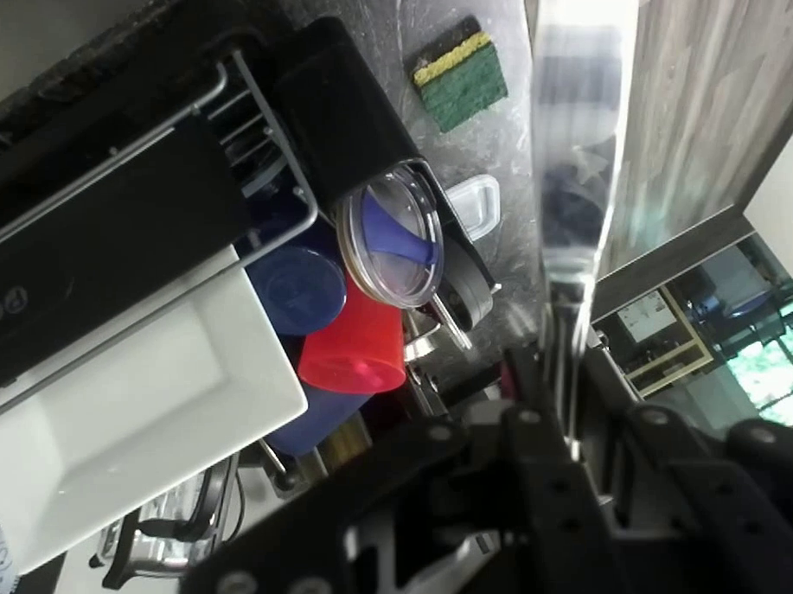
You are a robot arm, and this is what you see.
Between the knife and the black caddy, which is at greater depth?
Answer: The black caddy
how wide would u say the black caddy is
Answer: 0.057m
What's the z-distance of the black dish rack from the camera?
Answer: 0.349m
